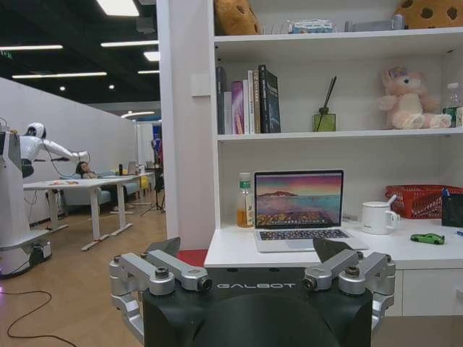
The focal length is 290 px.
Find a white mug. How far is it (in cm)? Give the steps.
Location: (380, 220)
Edge pixels: (380, 202), (380, 234)
Span in pixels = 234 − 202 = 32 px
Real span ≈ 10.4 cm
Depth = focal length × real span / span in pixels = 290 × 10.4 / 32 = 94.2 cm
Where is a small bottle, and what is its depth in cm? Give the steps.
Location: (244, 211)
Edge pixels: (245, 173), (245, 227)
Span in pixels = 227 − 173 = 54 px
Real span ≈ 20.1 cm
Depth = focal length × real span / span in pixels = 290 × 20.1 / 54 = 107.9 cm
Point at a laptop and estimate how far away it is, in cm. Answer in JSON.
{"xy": [298, 204], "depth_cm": 96.1}
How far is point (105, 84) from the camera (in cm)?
673.3
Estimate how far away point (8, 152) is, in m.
2.411
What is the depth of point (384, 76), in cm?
116.9
